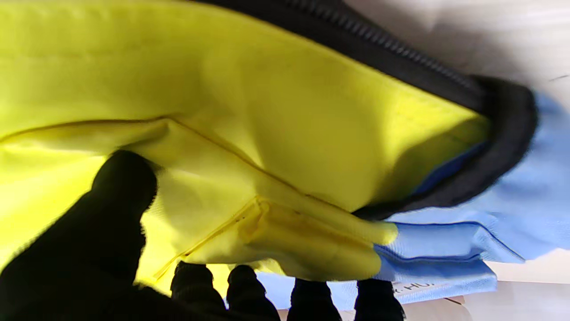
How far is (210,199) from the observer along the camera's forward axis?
10.5cm

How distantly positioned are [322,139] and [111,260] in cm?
7.3

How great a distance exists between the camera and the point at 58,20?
63 mm

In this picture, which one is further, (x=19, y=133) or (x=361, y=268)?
(x=361, y=268)

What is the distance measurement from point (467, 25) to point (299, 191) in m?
0.080

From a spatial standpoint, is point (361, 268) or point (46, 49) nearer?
point (46, 49)

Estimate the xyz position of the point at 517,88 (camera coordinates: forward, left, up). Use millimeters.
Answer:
(80, -82, 26)

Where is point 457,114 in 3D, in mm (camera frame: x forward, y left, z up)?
(82, -63, 17)

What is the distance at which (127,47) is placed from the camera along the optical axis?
0.068m

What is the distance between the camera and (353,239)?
0.114 metres

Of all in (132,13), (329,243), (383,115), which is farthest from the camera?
(329,243)

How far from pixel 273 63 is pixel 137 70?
41 millimetres

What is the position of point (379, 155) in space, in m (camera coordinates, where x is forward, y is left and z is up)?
(0.095, -0.042, 0.004)

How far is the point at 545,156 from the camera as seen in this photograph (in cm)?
8.7

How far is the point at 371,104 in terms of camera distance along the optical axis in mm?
81

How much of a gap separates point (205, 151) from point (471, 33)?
0.317 feet

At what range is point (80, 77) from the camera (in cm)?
7.3

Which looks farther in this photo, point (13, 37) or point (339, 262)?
point (339, 262)

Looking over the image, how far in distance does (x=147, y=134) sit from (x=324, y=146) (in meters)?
0.063

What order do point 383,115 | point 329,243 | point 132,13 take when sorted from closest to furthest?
point 132,13, point 383,115, point 329,243

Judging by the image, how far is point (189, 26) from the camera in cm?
6.5

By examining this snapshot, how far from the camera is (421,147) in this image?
0.093m

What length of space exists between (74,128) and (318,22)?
0.280ft
